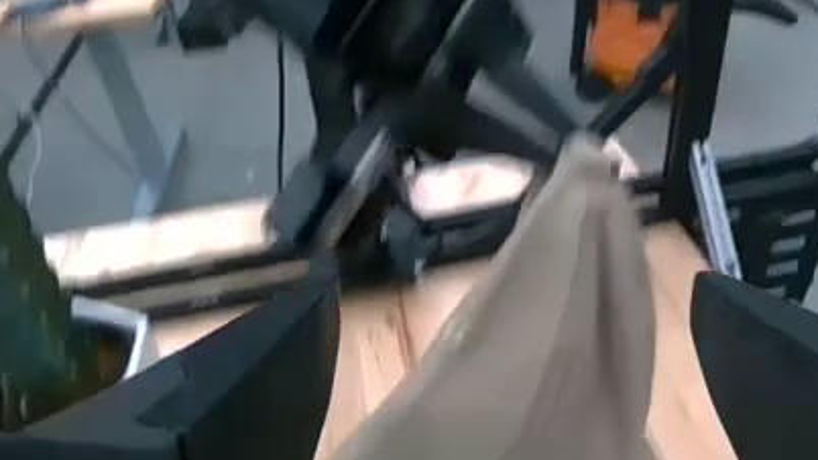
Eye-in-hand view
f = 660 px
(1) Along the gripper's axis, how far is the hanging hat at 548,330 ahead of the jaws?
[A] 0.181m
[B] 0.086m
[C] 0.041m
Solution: [B]
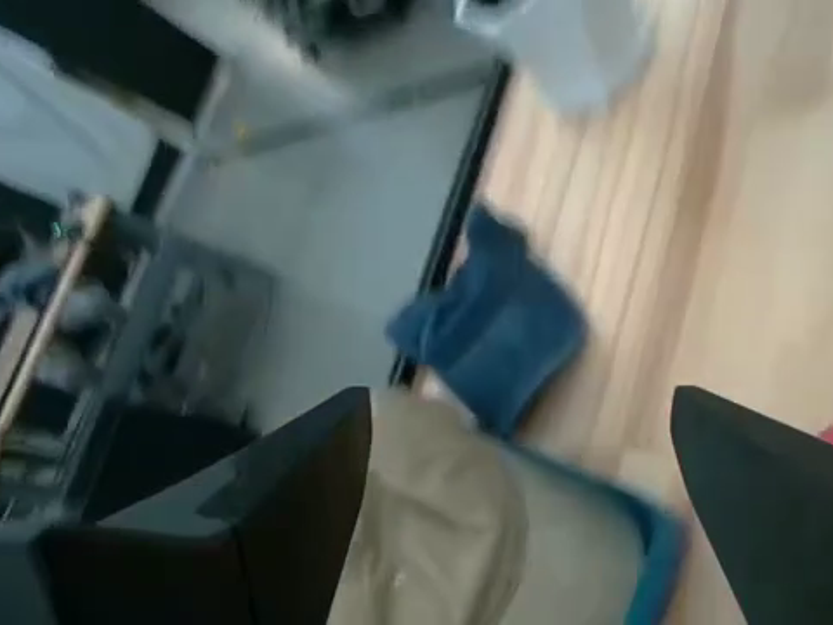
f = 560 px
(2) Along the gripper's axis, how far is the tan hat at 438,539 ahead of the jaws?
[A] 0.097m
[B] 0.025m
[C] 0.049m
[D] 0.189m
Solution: [D]
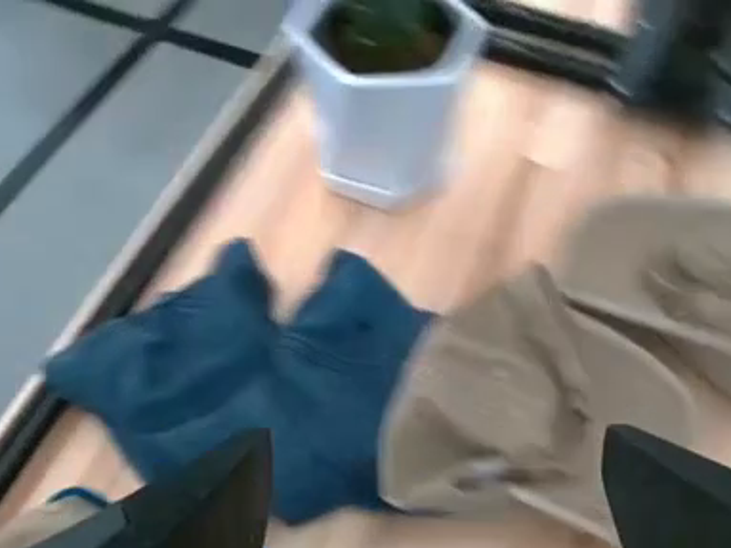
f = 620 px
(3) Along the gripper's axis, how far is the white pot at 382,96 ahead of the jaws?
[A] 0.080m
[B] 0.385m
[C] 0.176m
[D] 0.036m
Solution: [B]
